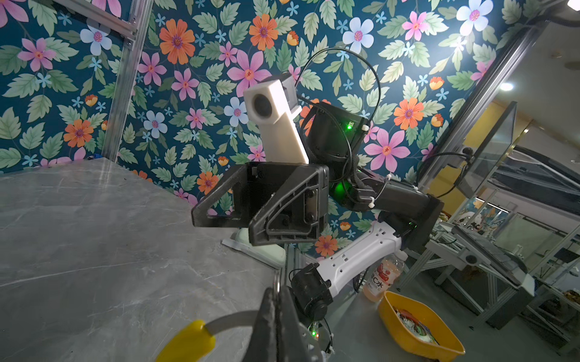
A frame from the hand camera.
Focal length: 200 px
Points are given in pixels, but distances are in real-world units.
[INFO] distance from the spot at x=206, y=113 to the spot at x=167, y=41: 230 mm.
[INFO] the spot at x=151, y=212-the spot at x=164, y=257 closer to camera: The spot at x=164, y=257.
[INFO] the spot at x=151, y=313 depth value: 374 mm.
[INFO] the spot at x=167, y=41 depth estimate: 639 mm.
